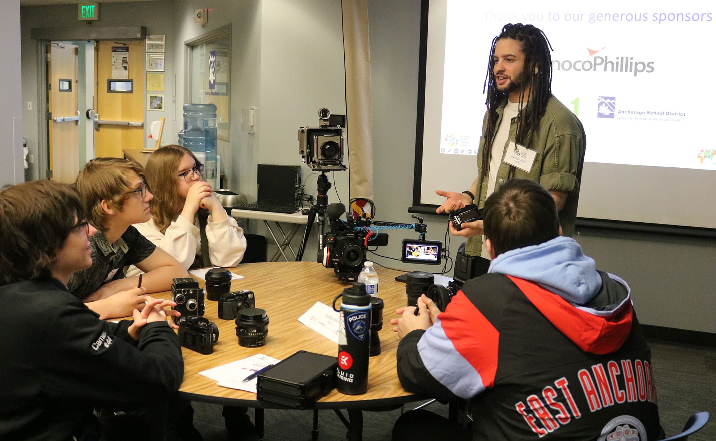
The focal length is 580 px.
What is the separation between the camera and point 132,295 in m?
1.81

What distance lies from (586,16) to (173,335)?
3.47m

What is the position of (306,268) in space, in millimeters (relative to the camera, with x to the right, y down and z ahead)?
(-241, 223, 2691)

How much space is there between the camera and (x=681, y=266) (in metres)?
3.90

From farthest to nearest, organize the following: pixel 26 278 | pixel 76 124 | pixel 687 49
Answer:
pixel 76 124, pixel 687 49, pixel 26 278

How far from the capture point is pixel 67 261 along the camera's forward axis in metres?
1.29

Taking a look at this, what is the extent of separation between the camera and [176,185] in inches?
105

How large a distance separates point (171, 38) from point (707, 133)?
6.43 m

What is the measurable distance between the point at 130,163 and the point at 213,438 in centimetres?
128

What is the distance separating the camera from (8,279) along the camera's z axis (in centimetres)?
121

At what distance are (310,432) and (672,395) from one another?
2.01 metres

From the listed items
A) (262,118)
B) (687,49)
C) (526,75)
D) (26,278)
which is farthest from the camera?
(262,118)

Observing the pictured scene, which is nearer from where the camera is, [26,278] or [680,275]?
[26,278]

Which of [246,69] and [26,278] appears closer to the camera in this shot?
[26,278]

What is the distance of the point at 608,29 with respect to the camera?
12.4 feet

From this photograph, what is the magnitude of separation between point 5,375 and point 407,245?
1.42 meters

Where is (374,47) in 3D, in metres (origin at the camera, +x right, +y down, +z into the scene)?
(0.13, -1.33, 4.43)

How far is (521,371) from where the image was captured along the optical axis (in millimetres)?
1229

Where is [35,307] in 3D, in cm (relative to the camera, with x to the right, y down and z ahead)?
(-66, 18, 117)

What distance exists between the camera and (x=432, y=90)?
4.24 meters

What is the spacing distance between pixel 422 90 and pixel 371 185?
806 mm

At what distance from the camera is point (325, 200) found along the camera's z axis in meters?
3.19

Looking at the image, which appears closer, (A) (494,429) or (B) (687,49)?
(A) (494,429)
